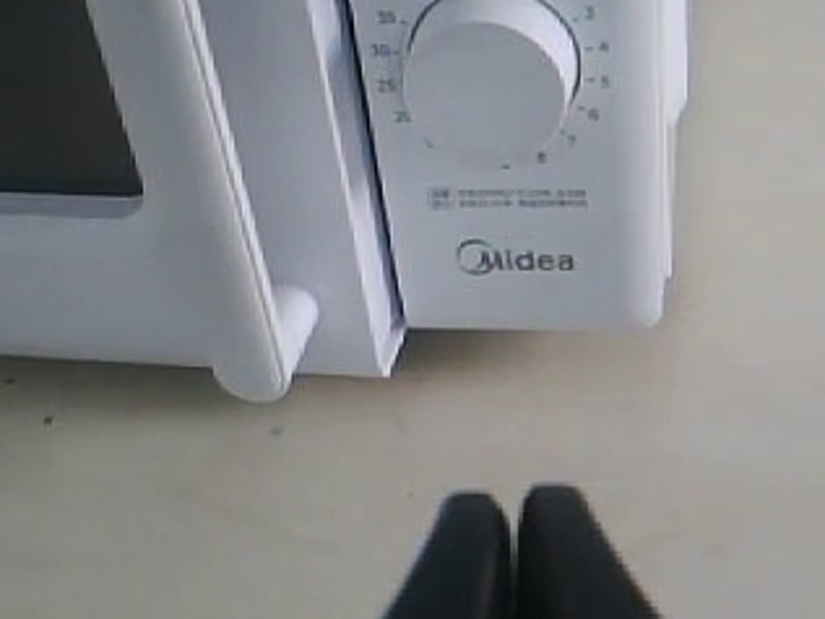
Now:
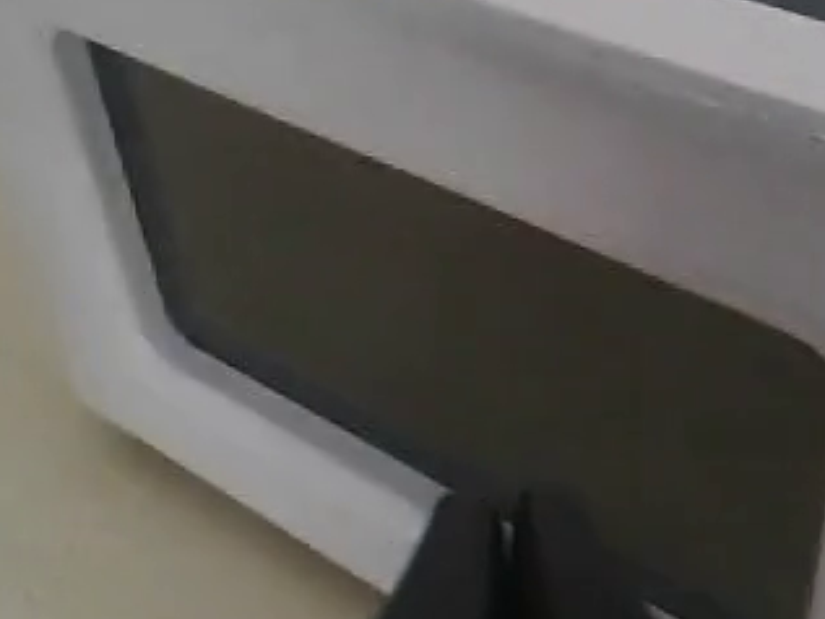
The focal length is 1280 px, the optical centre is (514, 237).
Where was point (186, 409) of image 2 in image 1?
out of view
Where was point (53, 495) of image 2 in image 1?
out of view
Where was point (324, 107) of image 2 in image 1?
out of view
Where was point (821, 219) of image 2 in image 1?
out of view
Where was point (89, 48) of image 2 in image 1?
out of view
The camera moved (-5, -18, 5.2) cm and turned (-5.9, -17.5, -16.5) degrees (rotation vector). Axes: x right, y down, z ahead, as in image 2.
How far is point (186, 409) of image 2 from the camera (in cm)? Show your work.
Same point in image 1: out of view, so can't triangulate
Estimated depth ~ 43.4 cm
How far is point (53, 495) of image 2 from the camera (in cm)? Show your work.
Same point in image 1: out of view, so can't triangulate
Estimated depth ~ 48.3 cm
